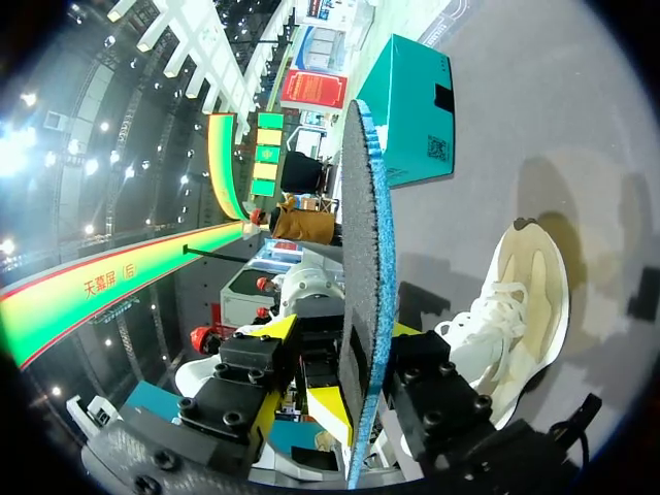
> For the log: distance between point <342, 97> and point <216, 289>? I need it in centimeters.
772.6 cm
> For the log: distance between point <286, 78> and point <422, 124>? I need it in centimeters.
797.8 cm
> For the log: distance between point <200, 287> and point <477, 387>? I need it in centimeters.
814.5 cm
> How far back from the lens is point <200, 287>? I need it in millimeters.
6489 mm
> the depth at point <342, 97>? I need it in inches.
239.8 in
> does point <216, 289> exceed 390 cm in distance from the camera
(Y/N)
Y
